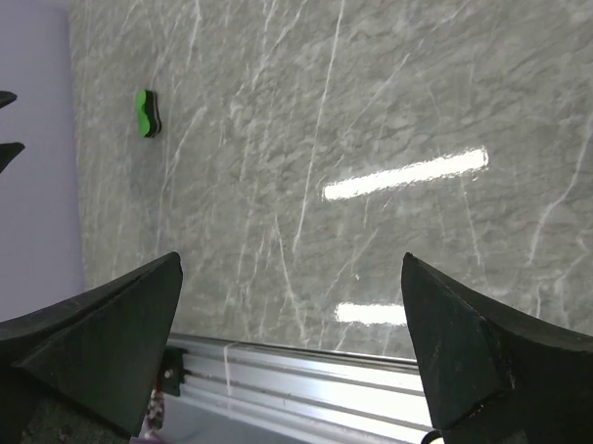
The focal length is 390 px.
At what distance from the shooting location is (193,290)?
55.2 centimetres

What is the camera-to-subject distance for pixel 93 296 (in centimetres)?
9.9

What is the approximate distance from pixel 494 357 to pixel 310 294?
0.338m

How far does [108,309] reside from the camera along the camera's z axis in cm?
9.7

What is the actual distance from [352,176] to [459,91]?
4.69 inches

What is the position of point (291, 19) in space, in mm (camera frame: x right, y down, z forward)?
(-6, -224, 417)

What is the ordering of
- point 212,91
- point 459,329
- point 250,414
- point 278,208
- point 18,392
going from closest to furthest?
point 18,392 < point 459,329 < point 278,208 < point 250,414 < point 212,91

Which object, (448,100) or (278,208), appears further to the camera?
(278,208)

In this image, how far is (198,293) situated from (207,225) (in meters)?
0.100

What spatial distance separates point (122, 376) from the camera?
0.103 m

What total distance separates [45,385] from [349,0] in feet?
1.299

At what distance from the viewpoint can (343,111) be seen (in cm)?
37.5

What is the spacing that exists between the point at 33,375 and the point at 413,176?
1.004ft

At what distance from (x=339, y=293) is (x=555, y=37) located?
0.899 feet

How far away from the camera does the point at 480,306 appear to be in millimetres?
91

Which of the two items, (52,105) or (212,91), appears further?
(52,105)

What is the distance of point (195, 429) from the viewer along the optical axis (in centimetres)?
55.4

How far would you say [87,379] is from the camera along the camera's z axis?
8.8 centimetres

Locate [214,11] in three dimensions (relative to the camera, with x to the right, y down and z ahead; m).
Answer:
(-0.109, -0.282, 0.506)

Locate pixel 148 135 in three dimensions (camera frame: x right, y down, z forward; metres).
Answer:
(-0.233, -0.136, 0.603)

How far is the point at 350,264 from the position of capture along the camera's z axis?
1.229 feet

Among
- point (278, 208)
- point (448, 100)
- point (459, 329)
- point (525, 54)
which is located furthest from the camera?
point (278, 208)

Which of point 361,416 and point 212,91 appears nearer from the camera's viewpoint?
point 361,416
